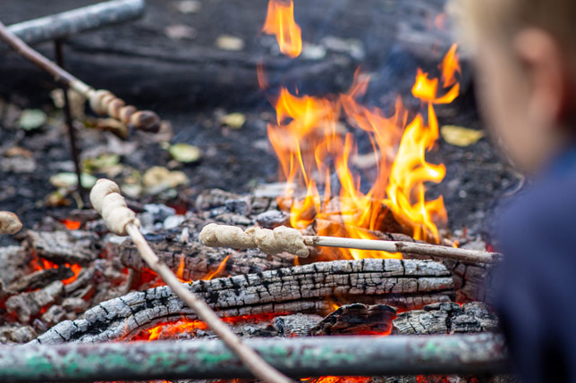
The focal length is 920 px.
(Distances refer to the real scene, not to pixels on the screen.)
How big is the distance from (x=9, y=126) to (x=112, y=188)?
251 cm

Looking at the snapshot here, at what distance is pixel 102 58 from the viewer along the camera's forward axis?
453 centimetres

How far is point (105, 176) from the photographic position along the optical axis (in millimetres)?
3975

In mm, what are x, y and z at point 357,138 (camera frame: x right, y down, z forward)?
(320, -244, 4230)

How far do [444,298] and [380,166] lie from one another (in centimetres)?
110

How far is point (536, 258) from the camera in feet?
2.94

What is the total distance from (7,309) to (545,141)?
225cm

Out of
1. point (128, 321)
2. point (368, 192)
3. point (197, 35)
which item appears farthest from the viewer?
point (197, 35)

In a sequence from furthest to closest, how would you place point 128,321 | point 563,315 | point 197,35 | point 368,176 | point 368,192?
point 197,35
point 368,176
point 368,192
point 128,321
point 563,315

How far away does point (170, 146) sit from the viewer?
422cm

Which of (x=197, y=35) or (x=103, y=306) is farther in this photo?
(x=197, y=35)

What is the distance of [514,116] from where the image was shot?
1.01 metres

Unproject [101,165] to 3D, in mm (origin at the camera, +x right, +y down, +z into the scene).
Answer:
(-809, -113, 4070)

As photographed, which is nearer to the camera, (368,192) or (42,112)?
(368,192)

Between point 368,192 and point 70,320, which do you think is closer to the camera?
point 70,320

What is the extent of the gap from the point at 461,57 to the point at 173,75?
1.40 m

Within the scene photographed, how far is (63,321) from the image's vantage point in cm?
263

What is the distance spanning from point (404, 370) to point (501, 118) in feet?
1.62

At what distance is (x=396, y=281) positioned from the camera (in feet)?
8.44

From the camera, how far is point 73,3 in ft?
18.5

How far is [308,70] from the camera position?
460cm

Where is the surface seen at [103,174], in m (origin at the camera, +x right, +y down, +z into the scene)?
(-0.79, -0.07, 4.02)

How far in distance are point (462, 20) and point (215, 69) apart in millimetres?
3612
